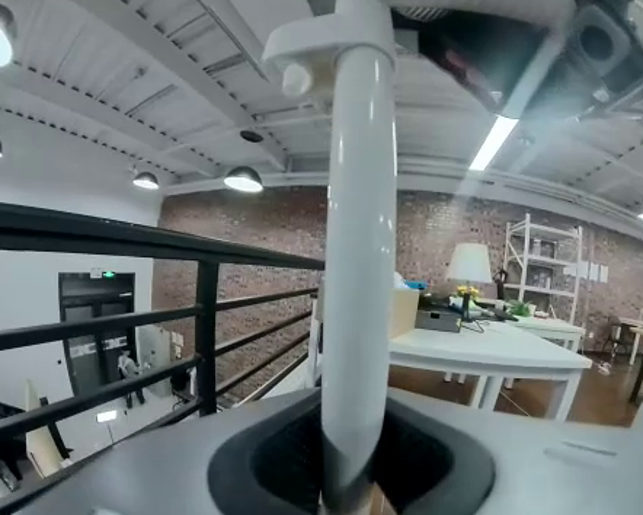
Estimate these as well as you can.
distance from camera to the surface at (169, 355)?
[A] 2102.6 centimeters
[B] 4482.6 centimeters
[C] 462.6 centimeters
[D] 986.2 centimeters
C
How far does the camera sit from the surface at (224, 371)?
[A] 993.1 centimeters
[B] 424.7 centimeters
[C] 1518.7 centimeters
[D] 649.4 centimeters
B
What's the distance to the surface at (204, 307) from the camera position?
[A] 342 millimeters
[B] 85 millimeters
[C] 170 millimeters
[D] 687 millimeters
D
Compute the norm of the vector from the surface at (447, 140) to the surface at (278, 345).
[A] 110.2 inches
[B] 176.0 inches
B
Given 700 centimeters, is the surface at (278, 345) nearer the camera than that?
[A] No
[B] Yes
B
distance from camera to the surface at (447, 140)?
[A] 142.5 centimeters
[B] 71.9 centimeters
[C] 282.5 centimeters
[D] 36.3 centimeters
C
